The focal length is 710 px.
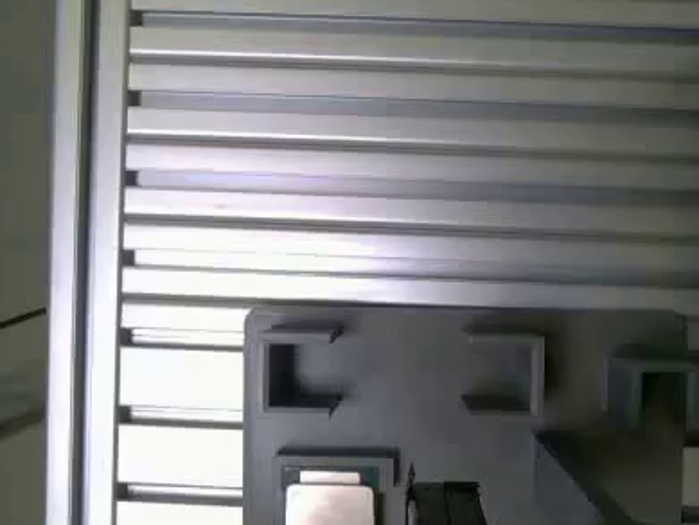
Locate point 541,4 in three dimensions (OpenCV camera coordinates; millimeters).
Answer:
(94, -126, 348)

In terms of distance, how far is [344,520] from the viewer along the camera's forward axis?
332mm

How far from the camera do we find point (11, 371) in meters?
1.220

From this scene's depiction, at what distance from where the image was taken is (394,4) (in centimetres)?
35.4

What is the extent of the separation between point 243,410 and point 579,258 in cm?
18.2

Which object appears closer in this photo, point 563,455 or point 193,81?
point 563,455

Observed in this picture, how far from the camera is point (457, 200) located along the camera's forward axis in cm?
35.1

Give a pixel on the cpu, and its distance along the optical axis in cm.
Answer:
(329,518), 33.3 cm

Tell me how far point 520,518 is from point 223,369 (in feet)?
0.541

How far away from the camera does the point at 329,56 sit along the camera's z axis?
14.02 inches

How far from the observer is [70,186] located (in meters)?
0.363

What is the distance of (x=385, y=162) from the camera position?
1.160 ft

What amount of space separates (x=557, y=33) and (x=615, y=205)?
0.293 feet

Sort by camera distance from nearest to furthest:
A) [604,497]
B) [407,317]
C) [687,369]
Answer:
1. [604,497]
2. [687,369]
3. [407,317]

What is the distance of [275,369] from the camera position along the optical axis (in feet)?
1.079

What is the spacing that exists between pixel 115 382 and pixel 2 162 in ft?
3.306

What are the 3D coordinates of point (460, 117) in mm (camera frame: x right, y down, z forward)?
(55, -71, 351)

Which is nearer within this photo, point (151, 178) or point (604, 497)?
point (604, 497)
